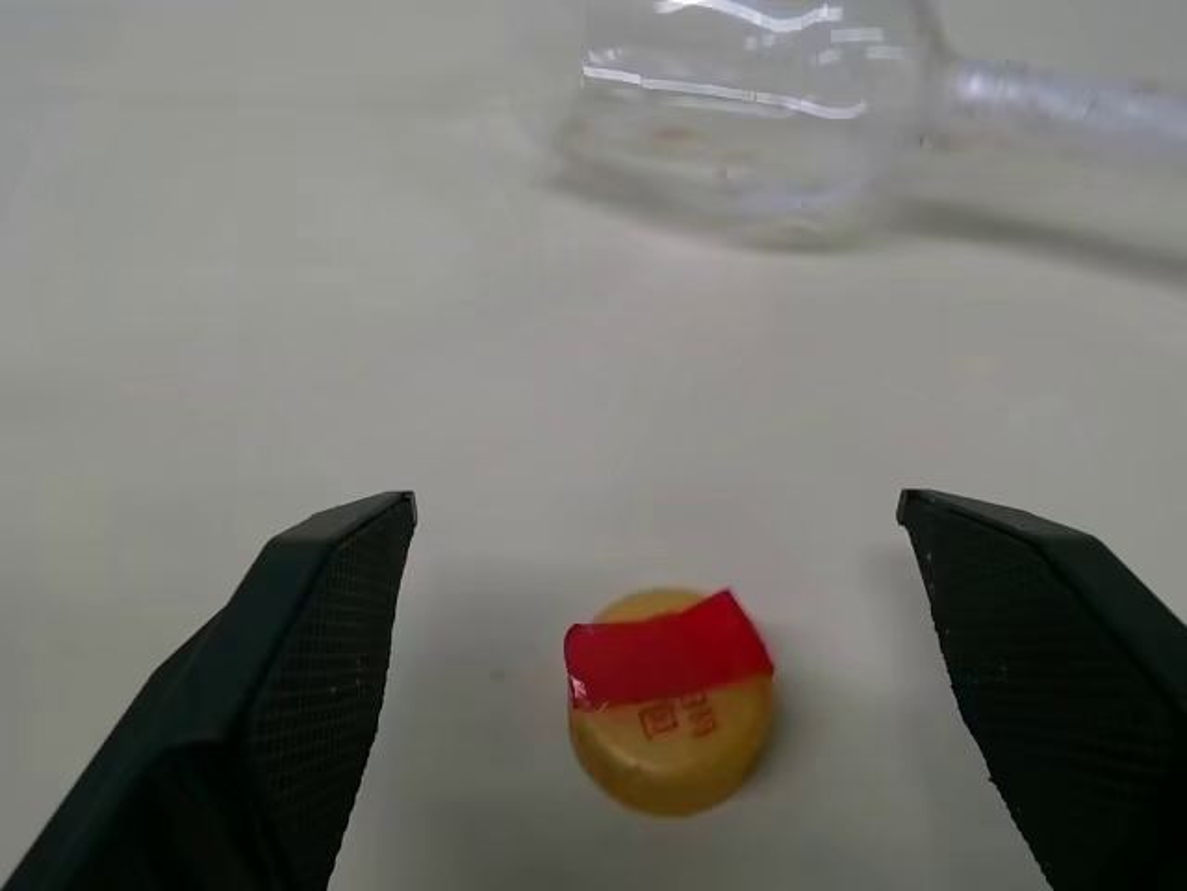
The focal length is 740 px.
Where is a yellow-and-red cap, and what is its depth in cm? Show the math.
Location: (672, 730)
Endpoints: (669, 589), (669, 815)
Span in pixels = 815 - 589 = 226 px
Physical span ≈ 3.3 cm
Depth = focal length · physical span / span in pixels = 740 · 3.3 / 226 = 10.8 cm
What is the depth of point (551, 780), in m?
0.11
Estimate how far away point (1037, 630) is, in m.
0.07
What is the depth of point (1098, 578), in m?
0.07
